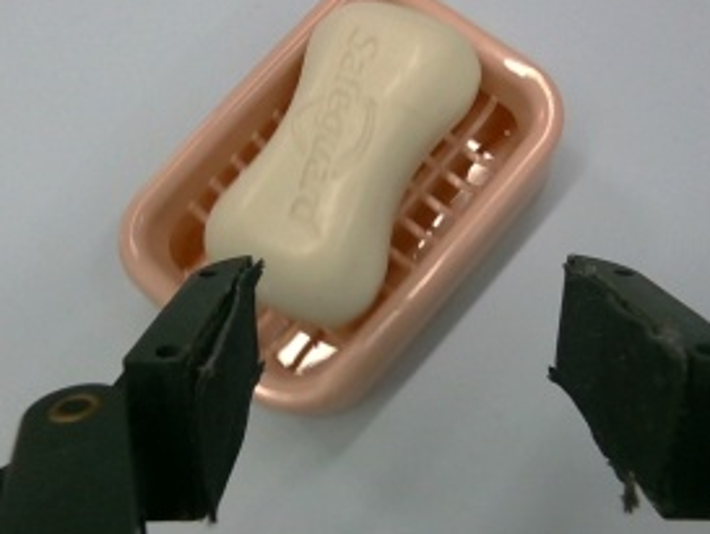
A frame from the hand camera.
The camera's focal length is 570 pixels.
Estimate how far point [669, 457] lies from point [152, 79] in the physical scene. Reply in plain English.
Just about 20.4 centimetres.
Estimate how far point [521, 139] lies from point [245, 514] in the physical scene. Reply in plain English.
Just about 13.7 centimetres.
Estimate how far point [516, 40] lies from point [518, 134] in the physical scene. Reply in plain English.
Just about 5.0 centimetres.
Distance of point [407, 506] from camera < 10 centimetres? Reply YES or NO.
NO
